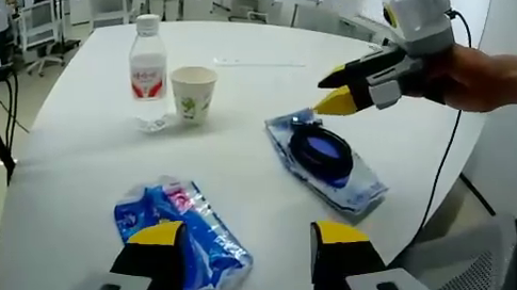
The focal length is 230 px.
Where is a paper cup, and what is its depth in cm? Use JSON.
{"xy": [194, 102], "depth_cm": 33.9}
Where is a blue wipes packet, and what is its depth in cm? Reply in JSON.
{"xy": [215, 259], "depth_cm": 19.4}
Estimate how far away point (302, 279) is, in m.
0.193
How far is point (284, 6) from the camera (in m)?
3.162
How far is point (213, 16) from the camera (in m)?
3.262
